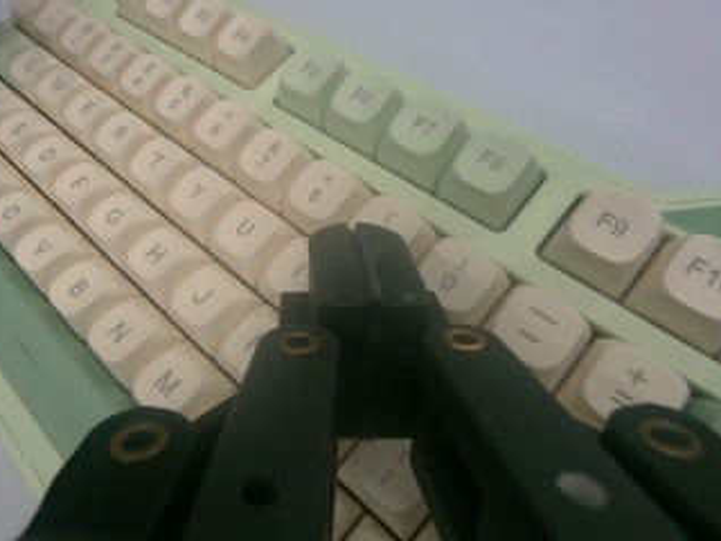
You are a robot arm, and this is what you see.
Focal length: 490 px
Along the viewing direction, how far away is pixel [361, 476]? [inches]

Around 3.5 inches.

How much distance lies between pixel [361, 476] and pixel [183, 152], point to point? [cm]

Around 9.6 centimetres.

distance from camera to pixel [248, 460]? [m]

Around 0.051 metres.

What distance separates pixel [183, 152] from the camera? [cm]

Around 13.2 centimetres.

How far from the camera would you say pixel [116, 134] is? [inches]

Around 5.5 inches.

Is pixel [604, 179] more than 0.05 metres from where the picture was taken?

Yes.

